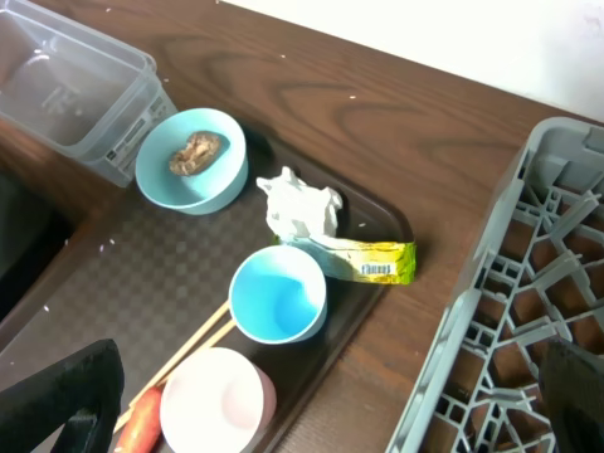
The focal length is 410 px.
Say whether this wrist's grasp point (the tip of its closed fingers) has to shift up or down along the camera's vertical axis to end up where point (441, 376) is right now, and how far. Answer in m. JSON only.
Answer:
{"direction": "down", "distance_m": 0.064}

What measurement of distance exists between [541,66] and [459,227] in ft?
0.608

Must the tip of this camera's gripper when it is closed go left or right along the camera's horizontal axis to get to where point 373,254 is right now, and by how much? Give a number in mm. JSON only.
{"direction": "right", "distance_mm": 53}

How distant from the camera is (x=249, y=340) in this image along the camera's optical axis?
39.3cm

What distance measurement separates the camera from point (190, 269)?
0.436 m

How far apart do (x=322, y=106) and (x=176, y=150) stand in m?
0.178

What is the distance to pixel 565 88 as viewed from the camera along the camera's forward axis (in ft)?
1.315

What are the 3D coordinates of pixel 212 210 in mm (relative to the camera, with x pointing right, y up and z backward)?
(-96, 17, -453)

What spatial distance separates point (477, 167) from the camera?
419 mm

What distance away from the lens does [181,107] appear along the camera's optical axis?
0.529 meters

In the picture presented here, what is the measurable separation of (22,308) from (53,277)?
43mm

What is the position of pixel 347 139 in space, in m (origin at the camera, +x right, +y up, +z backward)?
(0.053, 0.100, -0.464)

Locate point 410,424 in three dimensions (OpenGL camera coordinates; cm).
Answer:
(7.7, -13.9, -28.1)

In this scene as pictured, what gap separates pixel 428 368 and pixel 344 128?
280mm

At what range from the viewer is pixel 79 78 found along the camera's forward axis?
580 millimetres

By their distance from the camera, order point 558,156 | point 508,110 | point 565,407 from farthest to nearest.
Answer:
point 508,110 → point 558,156 → point 565,407

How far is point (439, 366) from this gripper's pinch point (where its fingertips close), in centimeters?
19.7

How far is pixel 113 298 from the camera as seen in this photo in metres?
0.441

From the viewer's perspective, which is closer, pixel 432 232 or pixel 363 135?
pixel 432 232

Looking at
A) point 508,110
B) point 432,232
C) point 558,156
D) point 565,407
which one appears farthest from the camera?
point 508,110

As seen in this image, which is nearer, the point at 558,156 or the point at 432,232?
the point at 558,156

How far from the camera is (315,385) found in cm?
36.7

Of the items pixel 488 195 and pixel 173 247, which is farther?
pixel 173 247

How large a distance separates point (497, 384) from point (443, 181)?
0.663ft

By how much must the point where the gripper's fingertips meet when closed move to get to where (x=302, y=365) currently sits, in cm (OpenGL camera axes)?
(-0.6, -9.3, -28.1)

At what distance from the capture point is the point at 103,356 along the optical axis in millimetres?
91

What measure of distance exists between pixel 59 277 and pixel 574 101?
585mm
